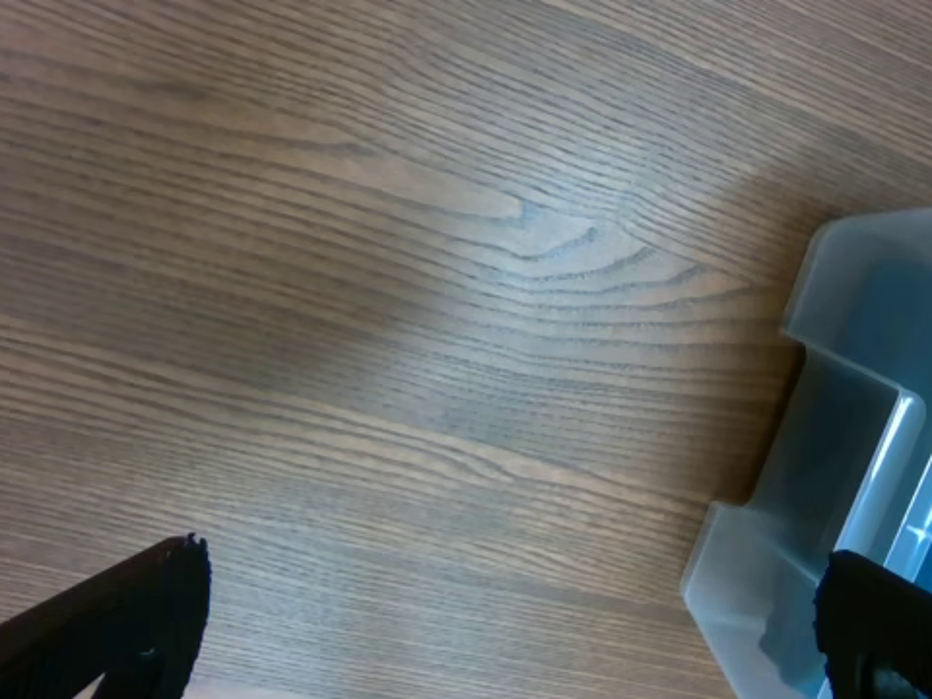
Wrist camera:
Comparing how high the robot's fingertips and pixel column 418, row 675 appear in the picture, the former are higher.
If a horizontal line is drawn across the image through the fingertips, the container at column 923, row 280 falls above it.
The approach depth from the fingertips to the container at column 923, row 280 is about 17.3 centimeters.
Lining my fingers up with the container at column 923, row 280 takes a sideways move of 16.9 centimeters right.
